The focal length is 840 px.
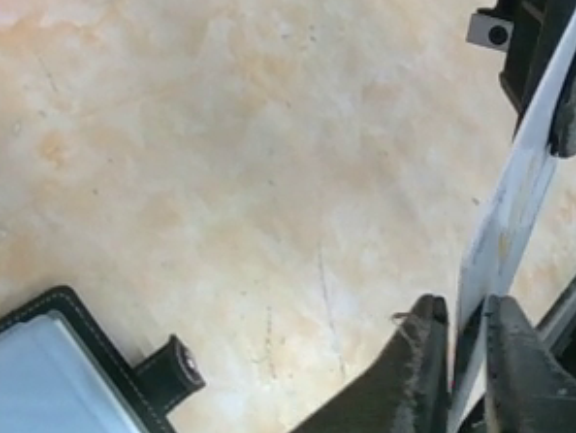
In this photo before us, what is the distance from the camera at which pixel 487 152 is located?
21.42 inches

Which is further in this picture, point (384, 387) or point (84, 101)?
point (84, 101)

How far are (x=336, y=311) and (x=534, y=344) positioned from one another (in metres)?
0.293

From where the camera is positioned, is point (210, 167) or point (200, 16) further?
point (200, 16)

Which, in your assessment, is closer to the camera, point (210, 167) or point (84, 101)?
point (84, 101)

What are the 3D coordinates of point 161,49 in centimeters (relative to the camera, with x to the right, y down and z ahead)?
(-5.5, -7.6, 40.2)

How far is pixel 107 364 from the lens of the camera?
1.057 feet

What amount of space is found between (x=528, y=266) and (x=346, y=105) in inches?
6.34

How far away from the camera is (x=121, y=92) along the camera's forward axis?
38.0 cm

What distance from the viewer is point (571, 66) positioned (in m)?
0.170

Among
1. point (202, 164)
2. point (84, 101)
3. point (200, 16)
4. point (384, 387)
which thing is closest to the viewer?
point (384, 387)

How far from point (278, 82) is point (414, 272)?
123 millimetres

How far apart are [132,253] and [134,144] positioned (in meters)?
0.049

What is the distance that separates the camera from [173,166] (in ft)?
1.251

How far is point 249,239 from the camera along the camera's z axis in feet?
1.286

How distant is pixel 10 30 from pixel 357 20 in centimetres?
21.7

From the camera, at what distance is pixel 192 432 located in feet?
1.111

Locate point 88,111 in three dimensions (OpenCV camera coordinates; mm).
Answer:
(-79, -43, 366)

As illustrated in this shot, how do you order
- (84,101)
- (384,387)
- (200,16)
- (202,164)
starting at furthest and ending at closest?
(200,16), (202,164), (84,101), (384,387)

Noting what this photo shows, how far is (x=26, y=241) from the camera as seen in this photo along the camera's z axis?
1.079 ft

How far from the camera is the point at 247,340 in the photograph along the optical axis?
1.215 feet

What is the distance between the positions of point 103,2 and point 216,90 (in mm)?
62

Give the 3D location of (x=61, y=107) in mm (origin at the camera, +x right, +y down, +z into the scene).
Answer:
(-87, -44, 359)
